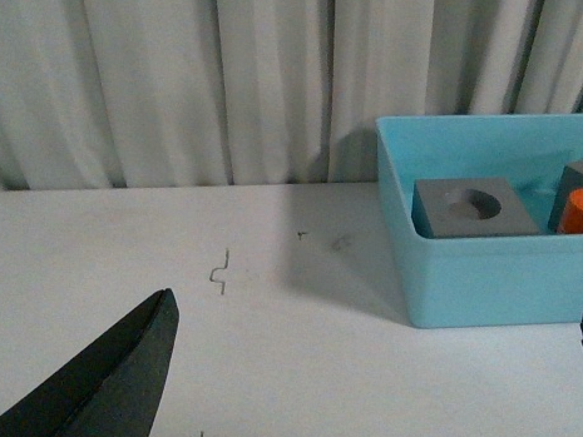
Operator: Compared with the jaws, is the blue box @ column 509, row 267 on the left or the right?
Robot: right
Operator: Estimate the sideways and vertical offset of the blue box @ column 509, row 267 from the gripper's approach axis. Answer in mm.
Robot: right 137, then down 179
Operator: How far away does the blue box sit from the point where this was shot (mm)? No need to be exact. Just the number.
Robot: 392
